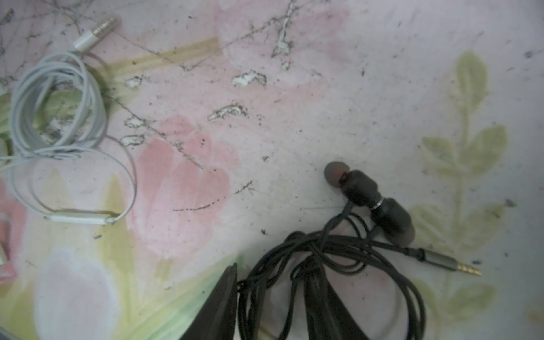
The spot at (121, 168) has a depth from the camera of 0.11 m.
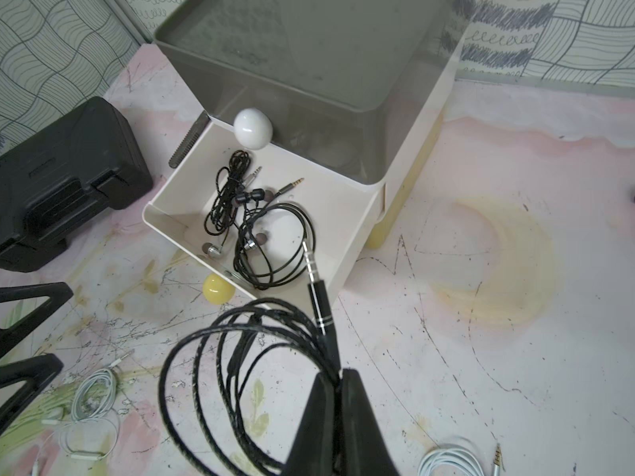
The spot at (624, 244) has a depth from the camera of 0.28 m.
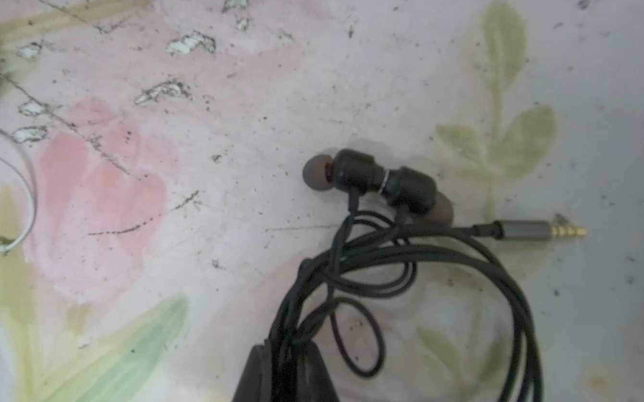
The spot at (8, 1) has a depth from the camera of 0.11 m.
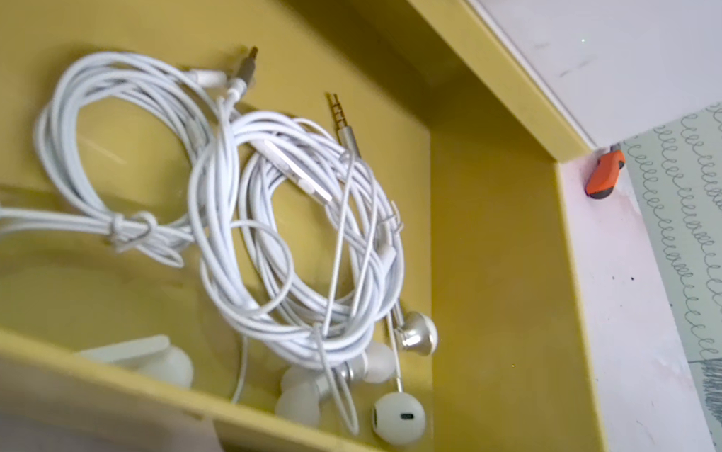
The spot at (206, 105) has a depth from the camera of 0.14 m.
